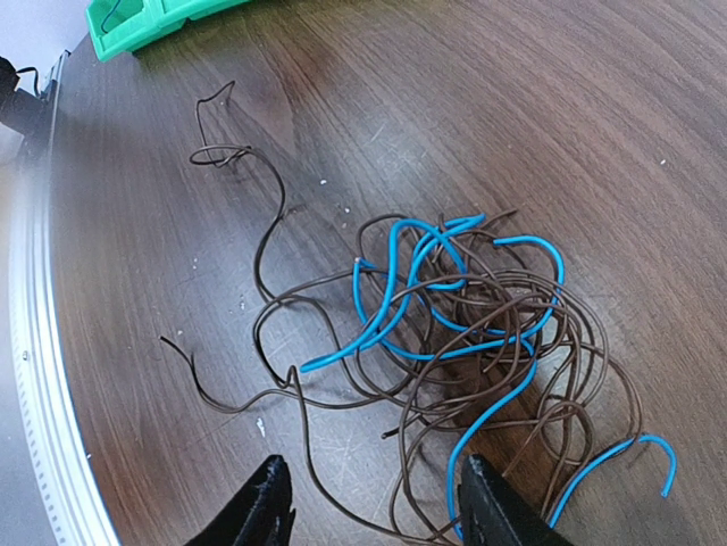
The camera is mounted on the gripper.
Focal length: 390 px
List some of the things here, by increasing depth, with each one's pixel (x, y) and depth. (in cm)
- blue wire: [669, 449]; 10.6 cm
- blue wire: [452, 510]; 13.3 cm
- brown wire: [485, 328]; 14.4 cm
- green plastic basket: [133, 25]; 27.2 cm

